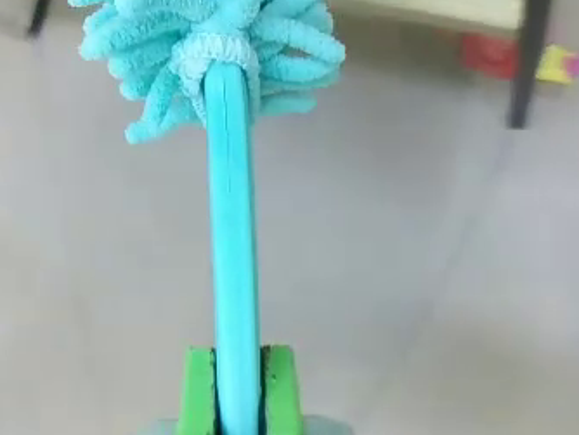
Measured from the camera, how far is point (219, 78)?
0.138 meters

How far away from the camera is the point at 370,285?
1.319 feet

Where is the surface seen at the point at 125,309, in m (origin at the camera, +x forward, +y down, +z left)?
(0.473, 0.072, 0.125)

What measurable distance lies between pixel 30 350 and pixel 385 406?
0.309 m

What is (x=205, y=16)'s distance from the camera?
14.2cm

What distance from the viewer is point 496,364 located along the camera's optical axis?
0.368 meters

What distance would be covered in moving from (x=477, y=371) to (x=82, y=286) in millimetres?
309

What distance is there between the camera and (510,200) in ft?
1.218

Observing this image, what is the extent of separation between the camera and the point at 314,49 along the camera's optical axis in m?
0.151

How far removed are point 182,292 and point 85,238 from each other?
0.101 m

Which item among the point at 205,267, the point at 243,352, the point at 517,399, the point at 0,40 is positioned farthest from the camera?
the point at 0,40

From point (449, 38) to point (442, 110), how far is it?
4.7 centimetres

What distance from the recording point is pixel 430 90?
39.3 centimetres

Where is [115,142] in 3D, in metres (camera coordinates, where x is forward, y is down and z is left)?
(0.483, -0.059, 0.136)

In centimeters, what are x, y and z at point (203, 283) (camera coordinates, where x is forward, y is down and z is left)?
(44.7, 4.7, 6.1)

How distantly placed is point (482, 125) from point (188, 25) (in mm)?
277

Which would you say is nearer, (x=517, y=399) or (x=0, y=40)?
(x=517, y=399)

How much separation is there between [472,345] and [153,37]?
29.7 cm

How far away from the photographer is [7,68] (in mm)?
537

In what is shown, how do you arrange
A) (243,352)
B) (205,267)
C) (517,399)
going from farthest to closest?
(205,267), (517,399), (243,352)

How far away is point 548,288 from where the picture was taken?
0.359 metres

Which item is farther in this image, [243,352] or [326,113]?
[326,113]

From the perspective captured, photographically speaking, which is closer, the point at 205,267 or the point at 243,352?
the point at 243,352
